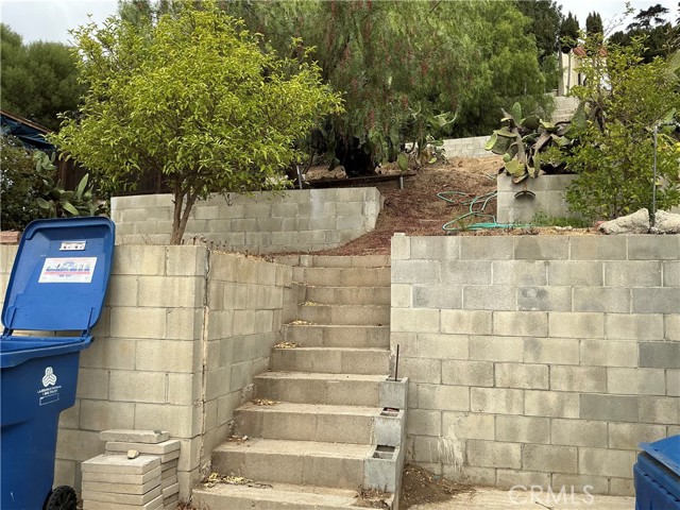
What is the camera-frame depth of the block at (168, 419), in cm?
359.3
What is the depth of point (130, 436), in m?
3.463
